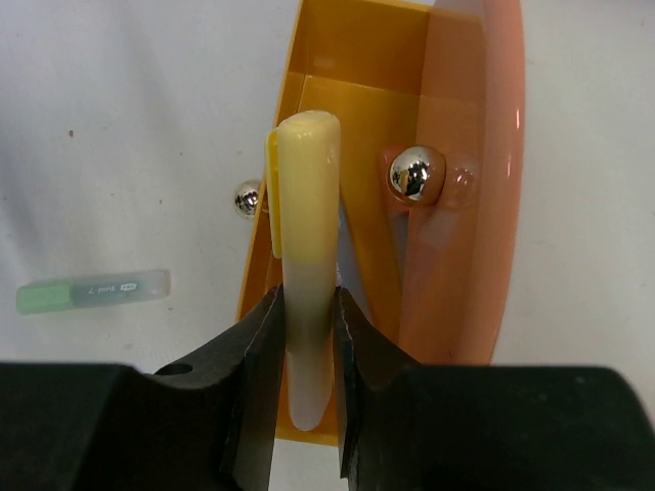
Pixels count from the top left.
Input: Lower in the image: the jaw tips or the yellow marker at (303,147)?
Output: The jaw tips.
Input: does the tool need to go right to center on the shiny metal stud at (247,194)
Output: No.
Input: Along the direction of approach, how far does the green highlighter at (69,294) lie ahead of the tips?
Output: 9.3 cm.
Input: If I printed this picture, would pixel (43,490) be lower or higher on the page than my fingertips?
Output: Lower.
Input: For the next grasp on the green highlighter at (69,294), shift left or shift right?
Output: Left.
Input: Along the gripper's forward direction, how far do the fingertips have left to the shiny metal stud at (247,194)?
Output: 7.3 cm.
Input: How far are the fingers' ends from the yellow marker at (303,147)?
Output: 6.3 cm.
